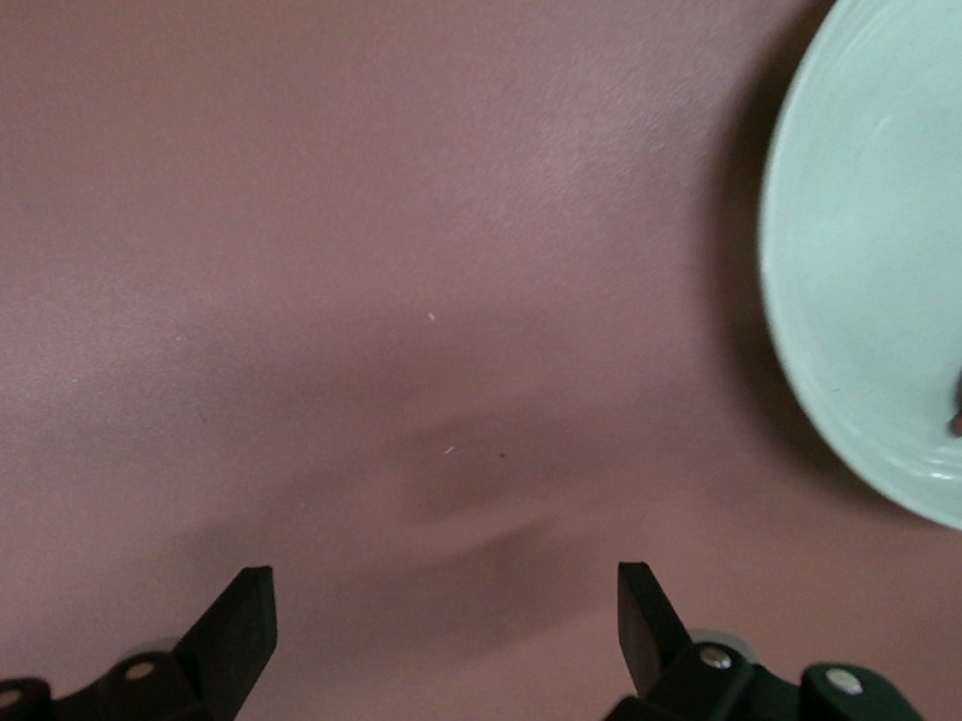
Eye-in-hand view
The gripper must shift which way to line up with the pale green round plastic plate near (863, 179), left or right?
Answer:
From what I can see, right.
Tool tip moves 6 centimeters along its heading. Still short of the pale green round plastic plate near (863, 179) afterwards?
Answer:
nope
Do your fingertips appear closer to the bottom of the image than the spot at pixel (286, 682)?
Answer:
Nope.
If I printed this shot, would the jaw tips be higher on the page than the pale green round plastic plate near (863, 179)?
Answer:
Nope.
